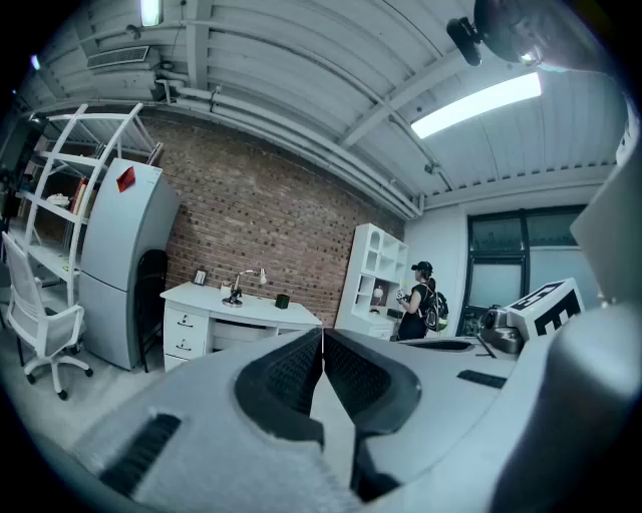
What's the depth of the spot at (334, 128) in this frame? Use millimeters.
Roughly 1595mm.
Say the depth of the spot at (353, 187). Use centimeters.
Roughly 217.5cm.
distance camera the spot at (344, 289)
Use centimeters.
Roughly 195.3cm.
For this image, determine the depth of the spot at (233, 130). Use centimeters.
Roughly 134.1cm.
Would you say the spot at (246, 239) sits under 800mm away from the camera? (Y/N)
N.
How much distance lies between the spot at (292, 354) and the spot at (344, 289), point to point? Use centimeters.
Roughly 194.6cm.
